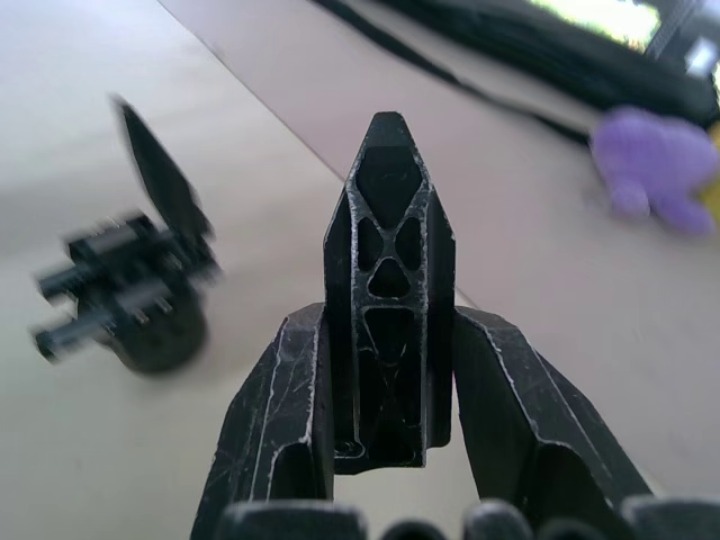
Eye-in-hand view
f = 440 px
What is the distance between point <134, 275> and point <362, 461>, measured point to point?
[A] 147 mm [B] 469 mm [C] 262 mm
[A] 147 mm
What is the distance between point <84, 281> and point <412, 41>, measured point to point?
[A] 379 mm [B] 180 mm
[A] 379 mm
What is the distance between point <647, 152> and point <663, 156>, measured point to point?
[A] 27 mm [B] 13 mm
[B] 13 mm
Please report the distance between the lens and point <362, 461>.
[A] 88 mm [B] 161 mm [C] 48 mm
[A] 88 mm
